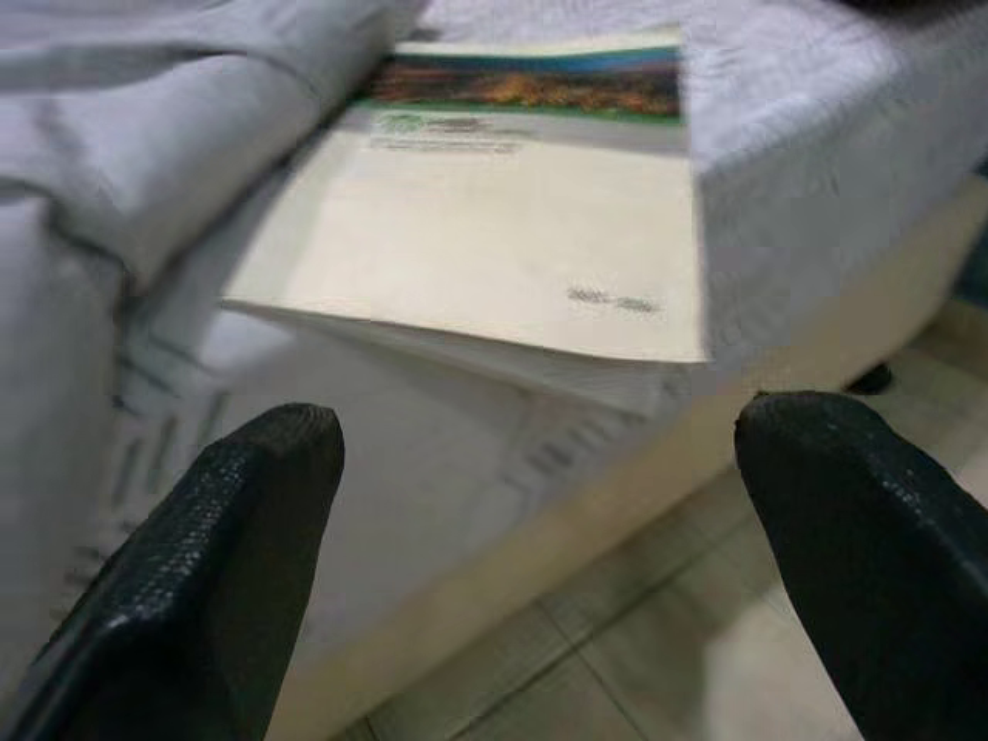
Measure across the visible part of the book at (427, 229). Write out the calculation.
True size: about 18.5 cm
Edges: (257, 238), (695, 216)
Size in the image = sqrt((695 - 257)^2 + (238 - 216)^2) = 439 px
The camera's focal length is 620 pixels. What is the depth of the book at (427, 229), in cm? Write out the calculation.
Depth = focal length * true size / size in the image = 620 * 18.5 / 439 = 26.1 cm
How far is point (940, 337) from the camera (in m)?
0.845
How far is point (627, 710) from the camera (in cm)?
54.6
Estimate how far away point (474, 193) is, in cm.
28.1
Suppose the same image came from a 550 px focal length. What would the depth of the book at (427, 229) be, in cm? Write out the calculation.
Depth = focal length * true size / size in the image = 550 * 18.5 / 439 = 23.2 cm
